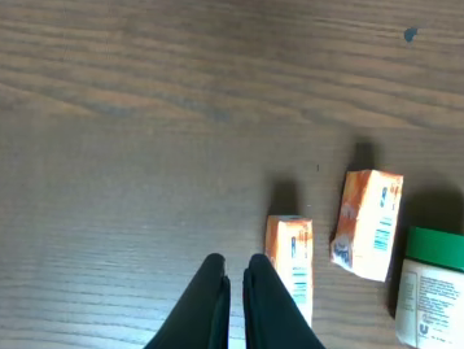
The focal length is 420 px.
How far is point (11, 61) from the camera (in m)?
0.333
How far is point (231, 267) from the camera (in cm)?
33.0
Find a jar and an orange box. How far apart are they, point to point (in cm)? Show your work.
Jar: at (450, 302), depth ≈ 28.0 cm
Orange box: at (368, 212), depth ≈ 29.4 cm
Difference in the image plane ≈ 7.7 cm
Depth difference = 29.4 - 28.0 = 1.4 cm
Distance = √(difference in the image plane² + depth difference²) = √(7.7² + 1.4²) = 7.8 cm
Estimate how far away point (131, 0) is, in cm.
34.9
